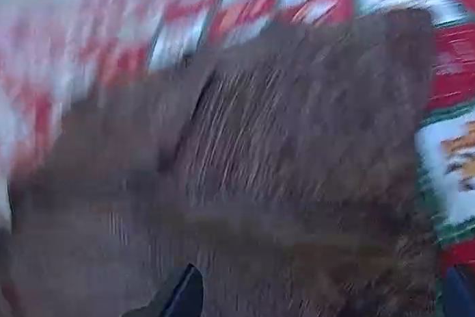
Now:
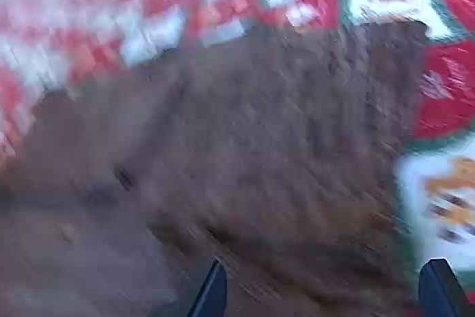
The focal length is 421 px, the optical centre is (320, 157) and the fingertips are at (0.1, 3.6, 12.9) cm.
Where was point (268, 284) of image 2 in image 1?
[302, 244]
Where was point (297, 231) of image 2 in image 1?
[328, 195]
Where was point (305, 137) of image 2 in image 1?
[331, 116]
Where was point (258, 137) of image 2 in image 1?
[287, 120]
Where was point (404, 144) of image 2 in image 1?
[421, 114]
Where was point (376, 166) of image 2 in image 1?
[397, 134]
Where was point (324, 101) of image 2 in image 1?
[346, 84]
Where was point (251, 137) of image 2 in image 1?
[280, 120]
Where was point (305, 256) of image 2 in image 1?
[336, 214]
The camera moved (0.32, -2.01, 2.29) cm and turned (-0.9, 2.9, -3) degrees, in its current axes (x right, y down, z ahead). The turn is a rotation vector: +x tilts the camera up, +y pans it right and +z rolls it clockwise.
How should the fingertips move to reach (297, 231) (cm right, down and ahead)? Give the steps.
Same point in image 1: (328, 195)
Lens distortion: small
Corrected for the turn = (328, 195) rotated by (0.9, -2.9, 3) degrees = (305, 188)
Parallax in y = 188 - 231 = -43 px
Pixels from centre = 188 - 157 = 31 px
Depth = (focal length * move down - pixels from centre * move ahead) / parallax = (421 * (-2.01) - 31 * 2.29) / (-43) = (-846.21 - 70.99) / (-43) = -917.2 / (-43) = 21.3 cm
Right of the camera = (x - centre x) * depth / focal length = (297 - 320) * 21.3 / 421 = -1.2 cm
Down from the camera = (y - centre y) * depth / focal length = (231 - 157) * 21.3 / 421 = 3.7 cm
Offset = (right, down, depth) - fingertips = (-1.2, 3.7, 21.3) - (0.1, 3.6, 12.9) = (-1.3, 0.1, 8.4) cm
If I closed now, would that point be between the fingertips? no
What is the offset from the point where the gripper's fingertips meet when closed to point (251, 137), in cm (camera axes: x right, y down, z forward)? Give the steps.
Same point in image 1: (280, 120)
Lens distortion: small
Corrected for the turn = (280, 120) rotated by (0.9, -2.9, 3) degrees = (260, 110)
Parallax in y = 110 - 137 = -27 px
Pixels from centre = 110 - 157 = -47 px
Depth = (focal length * move down - pixels from centre * move ahead) / parallax = (421 * (-2.01) - (-47) * 2.29) / (-27) = (-846.21 - (-107.63)) / (-27) = -738.58 / (-27) = 27.4 cm
Right of the camera = (x - centre x) * depth / focal length = (251 - 320) * 27.4 / 421 = -4.5 cm
Down from the camera = (y - centre y) * depth / focal length = (137 - 157) * 27.4 / 421 = -1.3 cm
Offset = (right, down, depth) - fingertips = (-4.5, -1.3, 27.4) - (0.1, 3.6, 12.9) = (-4.6, -4.9, 14.5) cm
If I closed now, would that point be between the fingertips? no
